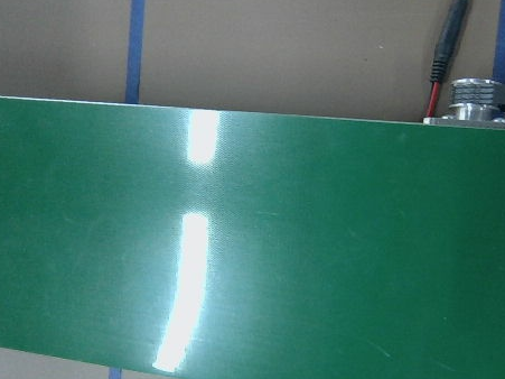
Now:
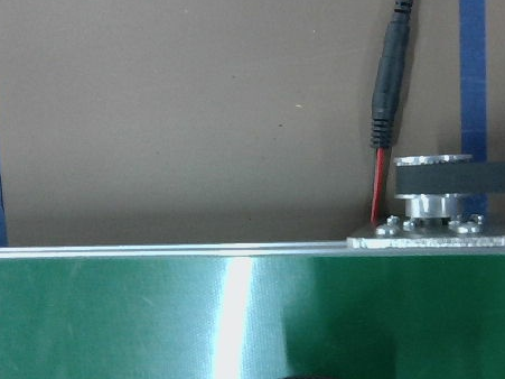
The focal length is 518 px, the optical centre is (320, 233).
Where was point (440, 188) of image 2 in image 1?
[481, 100]
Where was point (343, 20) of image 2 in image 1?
out of view
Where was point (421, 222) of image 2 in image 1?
[466, 121]
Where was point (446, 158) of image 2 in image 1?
[487, 81]
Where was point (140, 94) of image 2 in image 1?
[263, 24]
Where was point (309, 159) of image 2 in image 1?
[382, 85]
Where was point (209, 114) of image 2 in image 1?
[314, 45]
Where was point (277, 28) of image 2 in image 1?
out of view
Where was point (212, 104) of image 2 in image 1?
[317, 38]
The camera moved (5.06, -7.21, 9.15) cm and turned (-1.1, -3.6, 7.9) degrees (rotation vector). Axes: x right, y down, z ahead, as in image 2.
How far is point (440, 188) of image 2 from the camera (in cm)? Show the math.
In image 1: (481, 100)
Lens distortion: small
With the camera's turn undone = (481, 100) rotated by (1.1, 3.6, -7.9) degrees = (497, 63)
Disparity in y = 63 - 188 = -125 px
Pixels from centre = 63 - 233 = -170 px
Depth = (focal length × move down - pixels from centre × move ahead) / disparity = (518 × (-7.21) - (-170) × 9.15) / (-125) = (-3734.78 - (-1555.5)) / (-125) = -2179.28 / (-125) = 17.4 cm
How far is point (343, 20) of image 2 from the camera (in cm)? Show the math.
In image 1: out of view, so can't triangulate
Depth ≈ 21.9 cm
